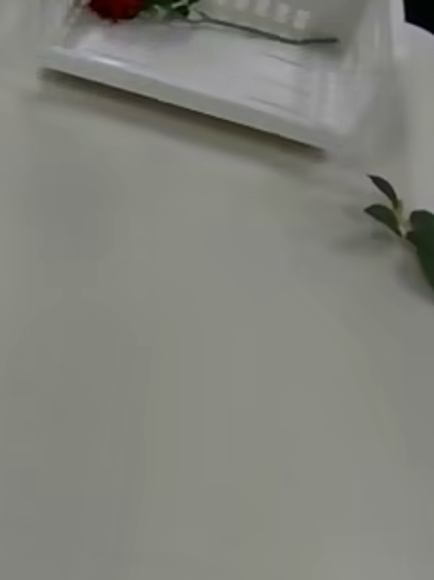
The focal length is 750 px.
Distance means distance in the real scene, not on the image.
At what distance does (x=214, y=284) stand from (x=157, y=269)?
0.158ft

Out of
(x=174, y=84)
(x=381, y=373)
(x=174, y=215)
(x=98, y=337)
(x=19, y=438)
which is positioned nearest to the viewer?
(x=19, y=438)

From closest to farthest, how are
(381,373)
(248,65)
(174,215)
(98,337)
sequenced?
(98,337)
(381,373)
(174,215)
(248,65)

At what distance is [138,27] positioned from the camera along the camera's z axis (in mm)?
874

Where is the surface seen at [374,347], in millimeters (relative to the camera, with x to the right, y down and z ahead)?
(124, 47, 617)

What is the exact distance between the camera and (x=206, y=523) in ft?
1.52

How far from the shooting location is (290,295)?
2.078 feet

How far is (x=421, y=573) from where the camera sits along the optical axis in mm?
483

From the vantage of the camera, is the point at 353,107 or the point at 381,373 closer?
the point at 381,373

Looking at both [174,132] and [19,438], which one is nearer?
[19,438]

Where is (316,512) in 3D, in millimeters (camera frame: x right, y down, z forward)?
(65, 147, 492)

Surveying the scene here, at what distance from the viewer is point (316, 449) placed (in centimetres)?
52.9

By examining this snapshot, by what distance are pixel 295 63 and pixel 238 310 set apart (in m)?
0.42

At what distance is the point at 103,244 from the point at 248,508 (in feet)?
0.82

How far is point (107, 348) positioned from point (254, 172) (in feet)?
0.93

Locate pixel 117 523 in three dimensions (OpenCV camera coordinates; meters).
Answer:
(-0.061, 0.143, 0.444)

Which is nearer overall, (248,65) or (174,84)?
(174,84)

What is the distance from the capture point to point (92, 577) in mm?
416

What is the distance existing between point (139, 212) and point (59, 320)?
15.2 cm

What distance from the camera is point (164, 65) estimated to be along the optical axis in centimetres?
83.1

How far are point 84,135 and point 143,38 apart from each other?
0.683ft

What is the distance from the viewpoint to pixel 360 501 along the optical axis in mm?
508

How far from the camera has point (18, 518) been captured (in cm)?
42.6
